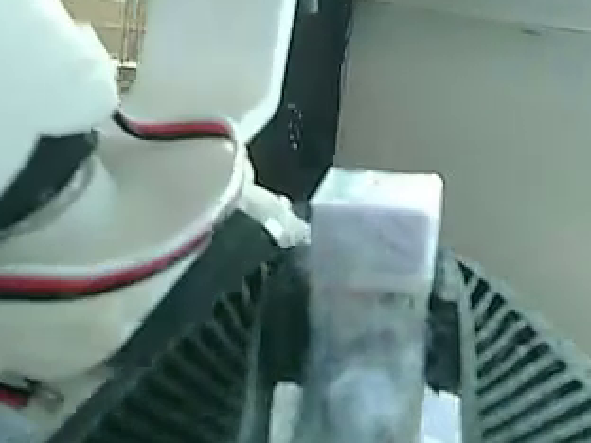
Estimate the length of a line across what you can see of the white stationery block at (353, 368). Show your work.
True size: about 1.6 cm
Edge pixels: (305, 364), (424, 374)
Size in the image = sqrt((424 - 305)^2 + (374 - 364)^2) = 119 px
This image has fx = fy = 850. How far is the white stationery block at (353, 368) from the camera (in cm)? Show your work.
Depth = focal length * true size / size in the image = 850 * 1.6 / 119 = 11.4 cm
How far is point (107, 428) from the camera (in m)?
0.09
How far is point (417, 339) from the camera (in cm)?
11.6
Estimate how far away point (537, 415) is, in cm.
9.3
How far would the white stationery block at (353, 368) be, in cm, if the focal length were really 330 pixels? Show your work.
Depth = focal length * true size / size in the image = 330 * 1.6 / 119 = 4.4 cm
